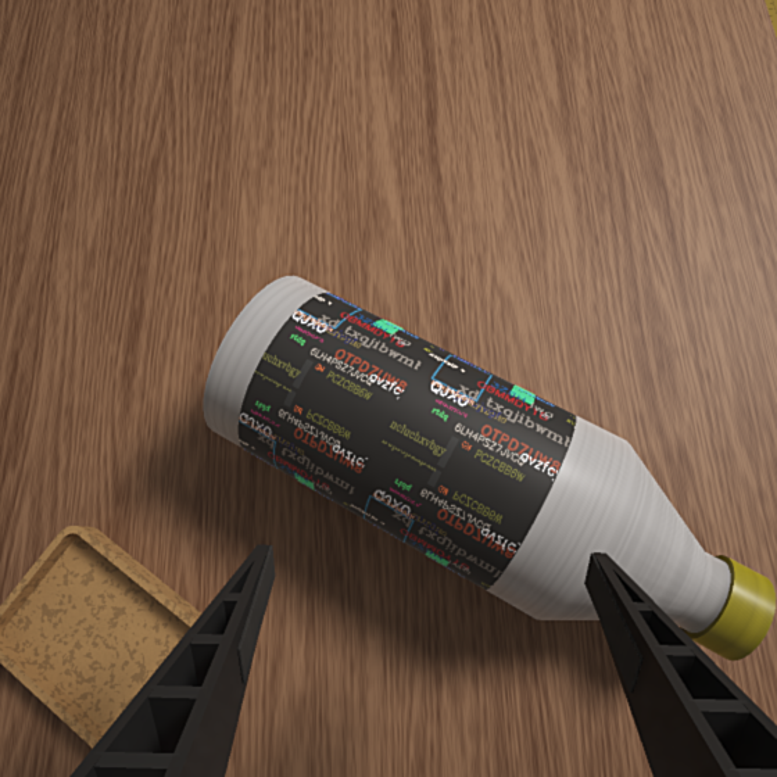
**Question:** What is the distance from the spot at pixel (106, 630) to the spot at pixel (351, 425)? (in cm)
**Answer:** 14.2

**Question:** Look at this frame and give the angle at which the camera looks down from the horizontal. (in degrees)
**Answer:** 73

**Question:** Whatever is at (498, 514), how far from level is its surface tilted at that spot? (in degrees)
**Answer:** 23

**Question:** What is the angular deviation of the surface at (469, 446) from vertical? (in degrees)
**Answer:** 90

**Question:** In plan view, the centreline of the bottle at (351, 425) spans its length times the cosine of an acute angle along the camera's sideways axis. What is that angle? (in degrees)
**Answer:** 29

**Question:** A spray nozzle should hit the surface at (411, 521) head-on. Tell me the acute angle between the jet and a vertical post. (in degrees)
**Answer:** 54

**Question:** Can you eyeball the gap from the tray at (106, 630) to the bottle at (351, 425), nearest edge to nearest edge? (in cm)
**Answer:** 6.6

